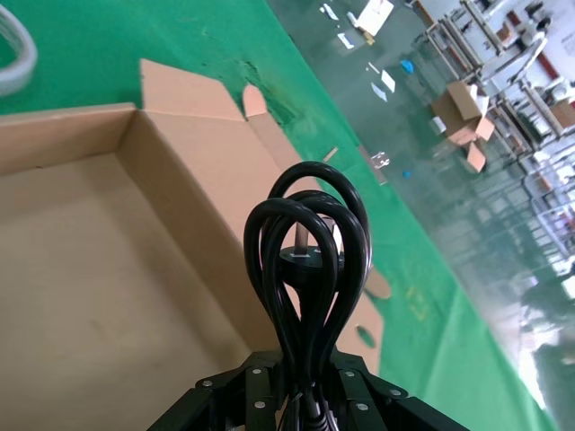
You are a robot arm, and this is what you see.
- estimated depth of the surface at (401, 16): 520.8 centimetres
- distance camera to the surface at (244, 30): 51.4 centimetres
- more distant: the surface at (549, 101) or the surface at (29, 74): the surface at (549, 101)
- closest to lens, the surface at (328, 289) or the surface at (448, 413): the surface at (328, 289)
